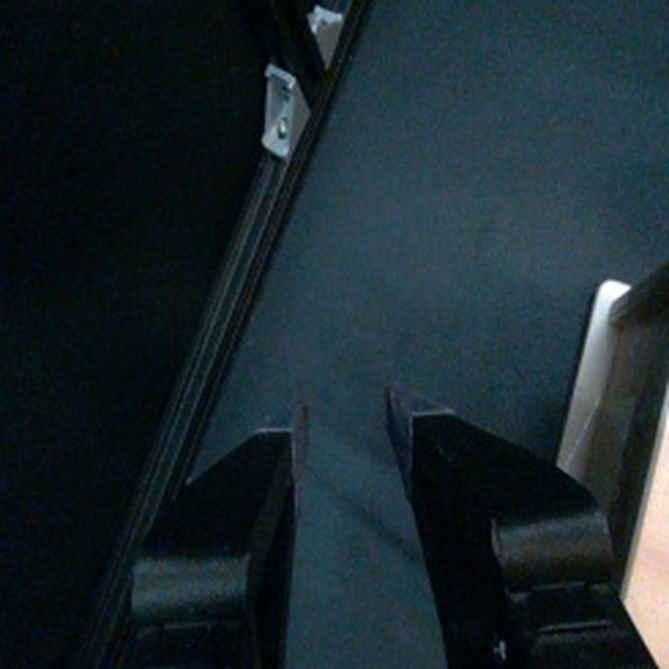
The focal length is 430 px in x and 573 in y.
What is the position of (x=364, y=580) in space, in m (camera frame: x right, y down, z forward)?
(0.022, 0.132, 0.302)

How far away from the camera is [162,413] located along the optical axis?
0.342m

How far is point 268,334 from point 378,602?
6.72 inches

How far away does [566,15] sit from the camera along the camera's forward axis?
12.45 inches

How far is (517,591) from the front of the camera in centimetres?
7.0

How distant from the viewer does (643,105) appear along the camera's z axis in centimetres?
29.4

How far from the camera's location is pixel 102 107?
0.221 meters

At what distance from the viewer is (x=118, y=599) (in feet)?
1.091

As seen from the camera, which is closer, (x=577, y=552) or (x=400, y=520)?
(x=577, y=552)

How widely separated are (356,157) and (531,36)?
0.148 metres

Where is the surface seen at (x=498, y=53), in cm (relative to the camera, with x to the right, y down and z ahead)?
(12.6, -16.2, 32.6)

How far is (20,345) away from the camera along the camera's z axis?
22.6 centimetres

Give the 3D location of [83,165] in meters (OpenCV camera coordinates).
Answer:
(-0.130, -0.066, 0.222)

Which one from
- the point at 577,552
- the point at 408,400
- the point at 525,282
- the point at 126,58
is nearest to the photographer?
the point at 577,552

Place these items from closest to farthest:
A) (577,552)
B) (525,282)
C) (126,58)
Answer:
(577,552), (126,58), (525,282)

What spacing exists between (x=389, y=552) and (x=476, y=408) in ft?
0.324

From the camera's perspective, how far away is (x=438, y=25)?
34.2 centimetres

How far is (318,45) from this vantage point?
13.06 inches

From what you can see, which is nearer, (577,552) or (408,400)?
(577,552)

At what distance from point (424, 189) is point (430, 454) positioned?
0.251 meters

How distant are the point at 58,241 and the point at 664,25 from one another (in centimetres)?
40.5

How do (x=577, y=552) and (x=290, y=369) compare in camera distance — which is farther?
(x=290, y=369)

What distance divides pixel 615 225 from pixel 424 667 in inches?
10.33
